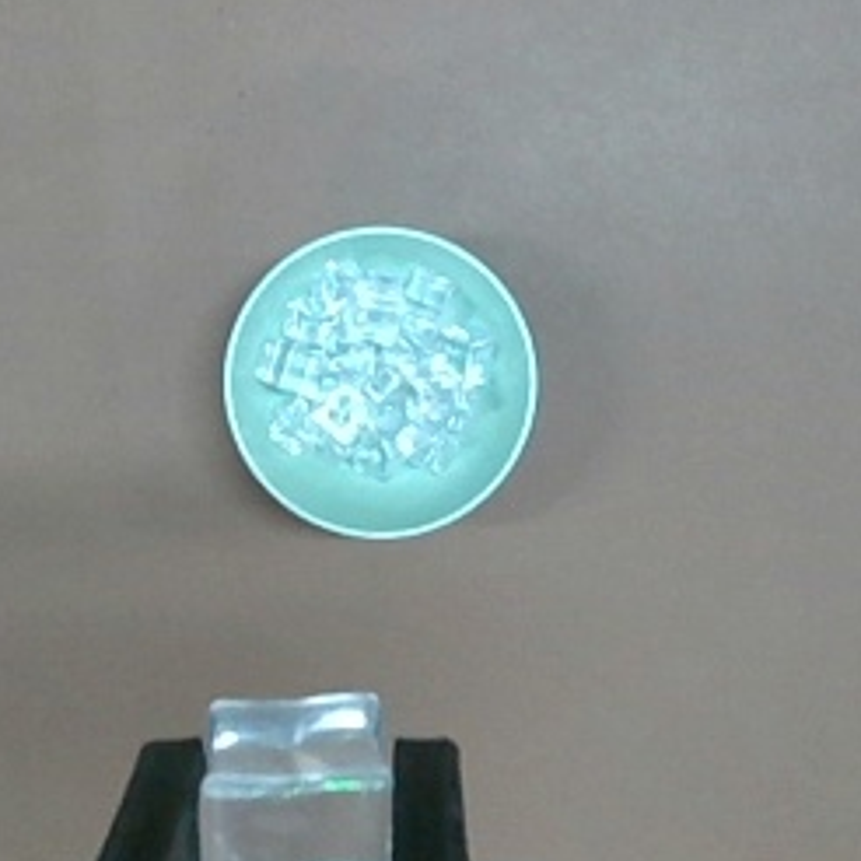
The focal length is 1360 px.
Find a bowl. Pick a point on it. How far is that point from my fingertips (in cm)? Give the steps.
Where the fingertips would meet: pixel (296, 813), depth ≈ 16.4 cm
Bowl: pixel (257, 467), depth ≈ 59.4 cm
Forward = object depth − fingertip depth = 59.4 − 16.4 = 43.0 cm
Right of the fingertips ≈ -4.6 cm
Down from the fingertips ≈ 0.4 cm
Total distance = √(forward² + right² + down²) = √(43.0² + (-4.6)² + 0.4²) = 43.2 cm
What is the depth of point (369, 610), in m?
0.639
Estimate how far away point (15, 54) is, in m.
0.629
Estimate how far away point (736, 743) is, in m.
0.642
